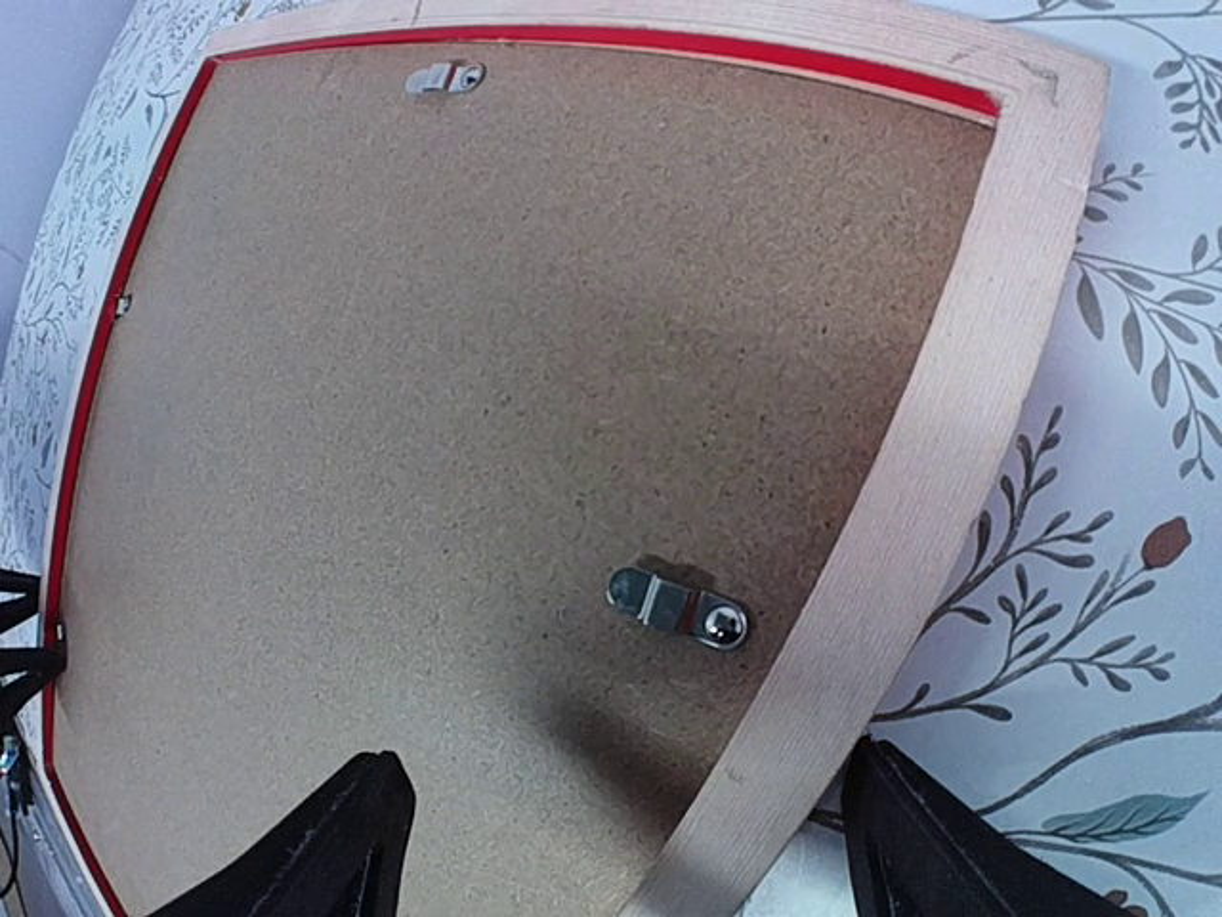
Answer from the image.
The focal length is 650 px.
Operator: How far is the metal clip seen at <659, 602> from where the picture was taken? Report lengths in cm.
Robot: 10.3 cm.
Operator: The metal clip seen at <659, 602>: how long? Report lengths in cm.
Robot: 2.4 cm.
